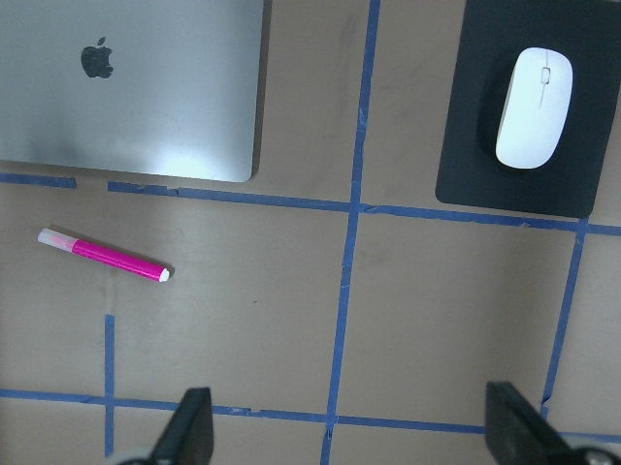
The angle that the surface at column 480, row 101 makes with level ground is 0 degrees.
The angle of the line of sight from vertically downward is 11 degrees.
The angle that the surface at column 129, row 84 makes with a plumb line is 89 degrees.
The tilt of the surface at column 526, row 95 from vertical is 86 degrees.
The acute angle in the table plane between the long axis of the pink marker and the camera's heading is 72 degrees.
